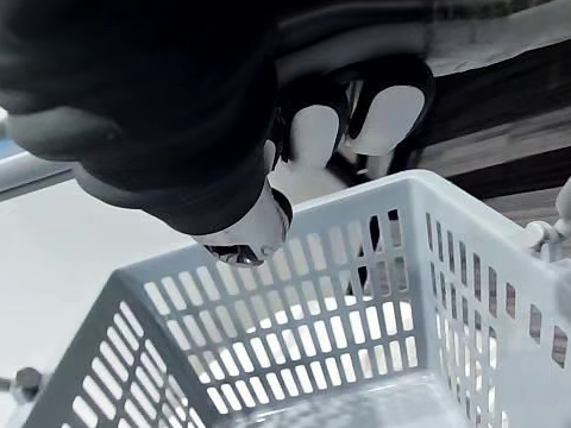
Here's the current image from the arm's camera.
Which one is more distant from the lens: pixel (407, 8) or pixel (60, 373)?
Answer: Pixel (60, 373).
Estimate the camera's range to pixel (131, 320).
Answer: 29.7 cm.
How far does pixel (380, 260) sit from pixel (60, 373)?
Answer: 25.3 cm.
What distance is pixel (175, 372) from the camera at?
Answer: 33.5 cm.
